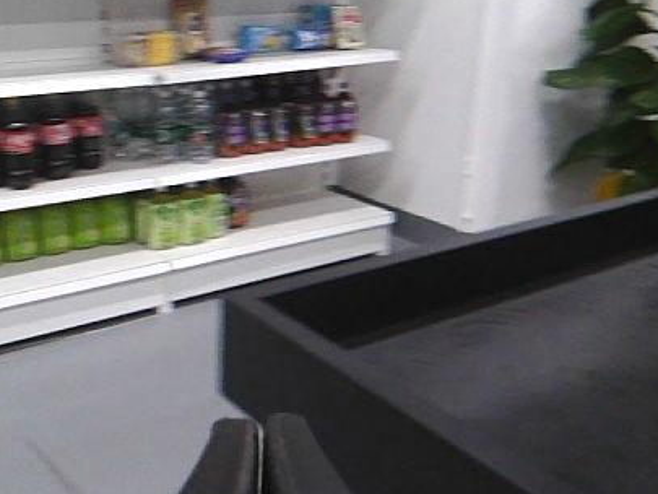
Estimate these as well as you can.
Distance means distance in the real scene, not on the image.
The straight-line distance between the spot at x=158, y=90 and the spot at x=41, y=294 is 75.3 cm.
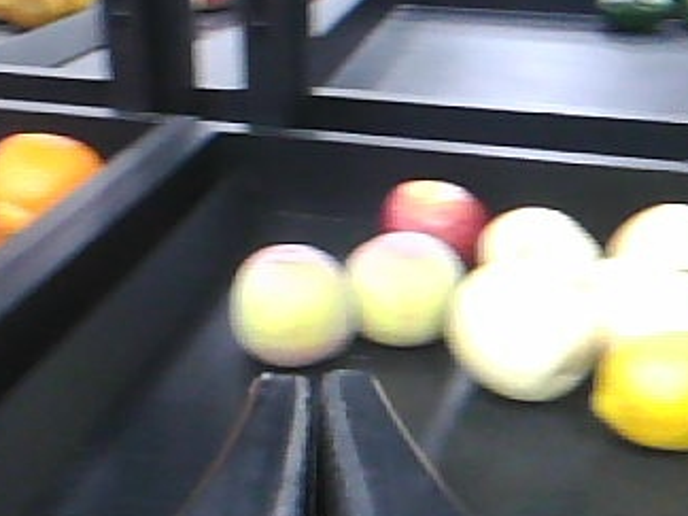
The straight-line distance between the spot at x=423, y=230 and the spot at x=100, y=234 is 22.5 cm.
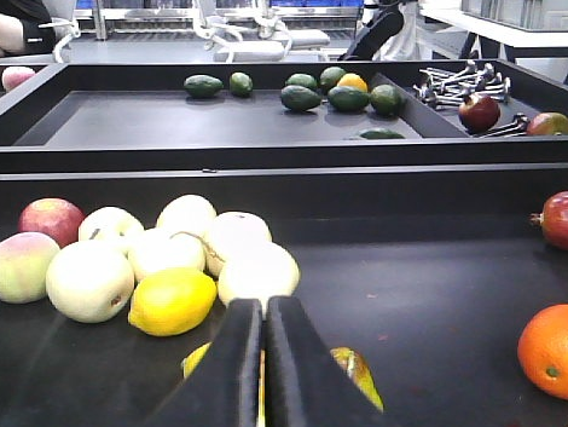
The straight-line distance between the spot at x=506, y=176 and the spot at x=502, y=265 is 16.8 cm.
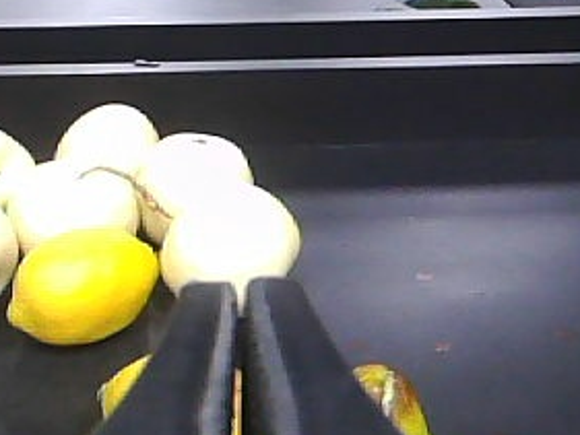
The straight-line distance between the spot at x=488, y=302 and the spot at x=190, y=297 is 55.4 cm.
